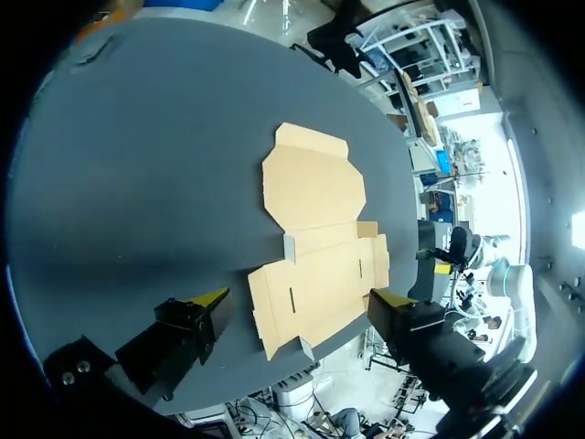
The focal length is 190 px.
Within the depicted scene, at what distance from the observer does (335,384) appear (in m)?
1.475

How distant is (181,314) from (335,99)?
51.2 cm

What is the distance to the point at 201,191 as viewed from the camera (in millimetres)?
213

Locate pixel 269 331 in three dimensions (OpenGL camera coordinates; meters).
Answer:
(-0.046, -0.152, -0.245)

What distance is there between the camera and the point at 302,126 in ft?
1.067

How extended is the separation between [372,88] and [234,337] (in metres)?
3.310

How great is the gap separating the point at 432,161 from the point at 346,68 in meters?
1.161

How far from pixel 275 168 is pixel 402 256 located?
53.1cm

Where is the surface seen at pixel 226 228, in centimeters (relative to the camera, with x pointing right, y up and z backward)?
(-9.5, -0.3, -23.3)

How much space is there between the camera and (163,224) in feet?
0.593

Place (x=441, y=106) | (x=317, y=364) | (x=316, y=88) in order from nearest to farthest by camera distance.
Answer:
(x=316, y=88)
(x=317, y=364)
(x=441, y=106)

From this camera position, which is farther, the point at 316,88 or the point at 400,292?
the point at 400,292

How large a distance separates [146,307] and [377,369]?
298.7 cm

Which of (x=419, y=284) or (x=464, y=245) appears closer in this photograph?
(x=464, y=245)

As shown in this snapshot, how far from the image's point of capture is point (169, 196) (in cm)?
18.7

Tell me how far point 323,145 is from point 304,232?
0.177 metres

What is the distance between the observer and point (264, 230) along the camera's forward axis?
269mm

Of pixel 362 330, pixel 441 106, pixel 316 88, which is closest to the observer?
pixel 316 88

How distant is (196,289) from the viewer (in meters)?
0.202

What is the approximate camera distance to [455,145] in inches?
121.31

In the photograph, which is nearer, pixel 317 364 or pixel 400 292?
pixel 400 292

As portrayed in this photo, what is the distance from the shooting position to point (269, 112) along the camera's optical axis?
11.03 inches

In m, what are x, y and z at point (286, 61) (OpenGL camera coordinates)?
(-0.032, 0.361, -0.308)
